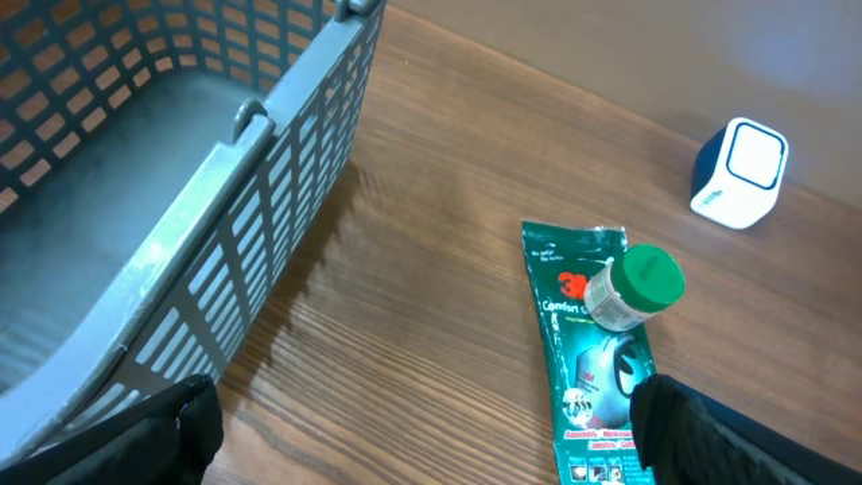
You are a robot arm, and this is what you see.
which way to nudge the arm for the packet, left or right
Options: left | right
right
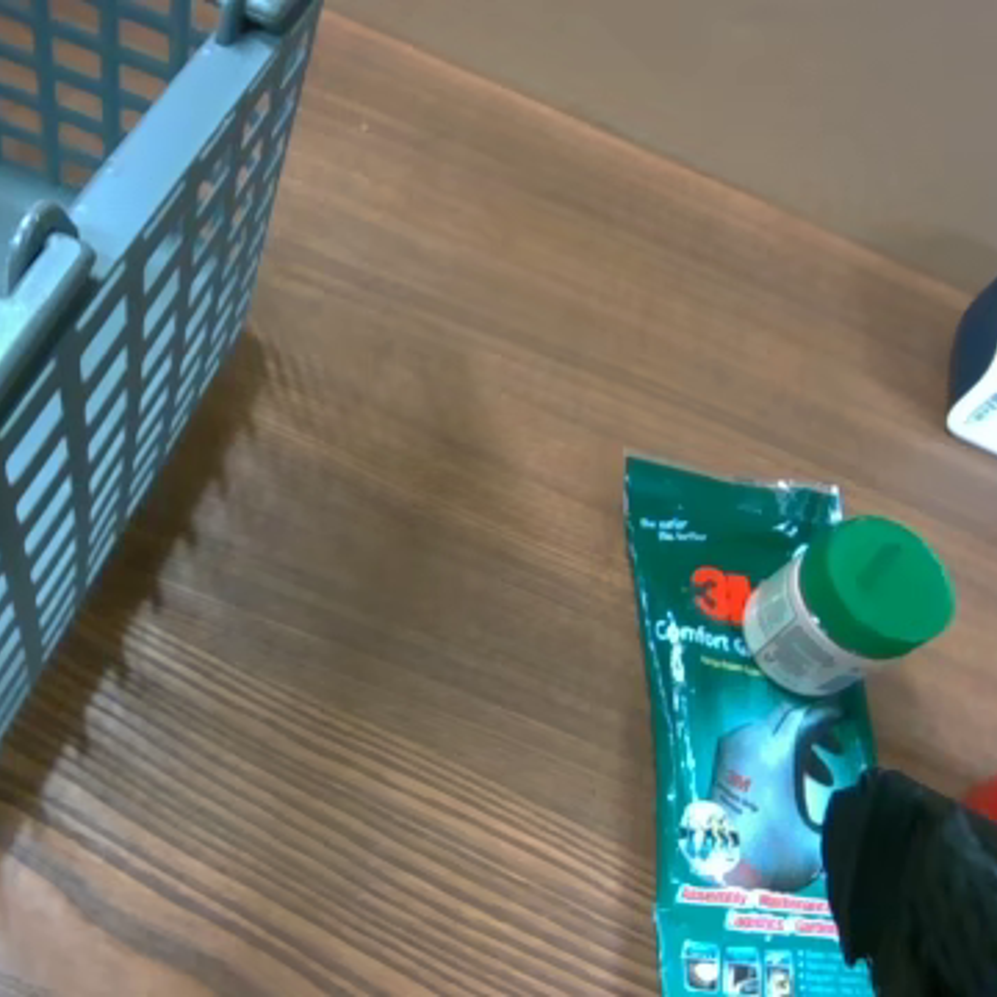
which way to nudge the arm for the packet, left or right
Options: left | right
right
